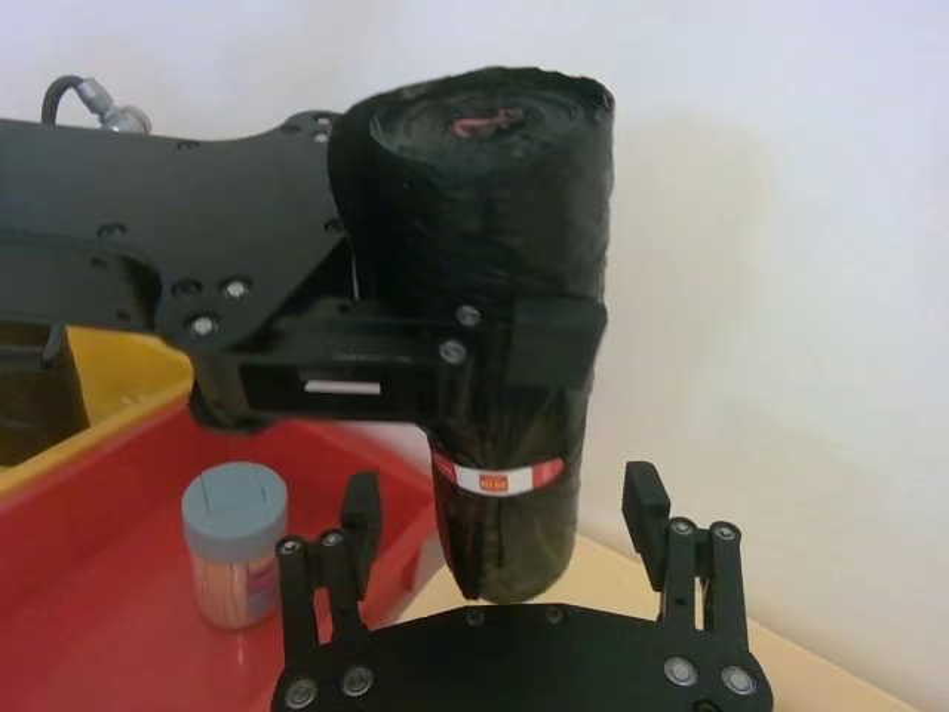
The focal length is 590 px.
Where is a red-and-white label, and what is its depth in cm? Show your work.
Position in the image: (496, 482)
Opposite edges: (443, 473), (555, 479)
Apparent size = √((555 - 443)² + (479 - 473)²) = 112 px
True size ≈ 2.6 cm
Distance = focal length · true size / apparent size = 590 · 2.6 / 112 = 13.7 cm
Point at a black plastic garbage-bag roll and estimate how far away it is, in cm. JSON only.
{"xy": [472, 178], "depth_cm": 8.8}
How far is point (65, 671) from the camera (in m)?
0.286
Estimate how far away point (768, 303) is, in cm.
24.6
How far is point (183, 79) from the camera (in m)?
0.317
